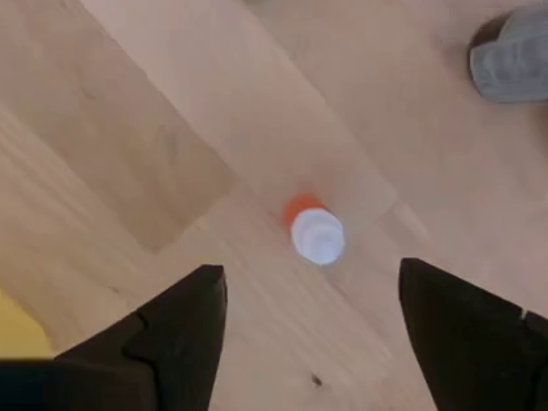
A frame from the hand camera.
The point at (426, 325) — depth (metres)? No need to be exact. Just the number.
0.09

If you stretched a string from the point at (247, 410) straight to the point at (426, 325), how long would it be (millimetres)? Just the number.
128

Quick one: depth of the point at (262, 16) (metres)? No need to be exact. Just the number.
0.16

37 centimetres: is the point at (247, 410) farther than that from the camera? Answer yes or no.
no

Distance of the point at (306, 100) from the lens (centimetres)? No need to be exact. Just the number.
16

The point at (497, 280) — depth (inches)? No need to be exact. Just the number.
7

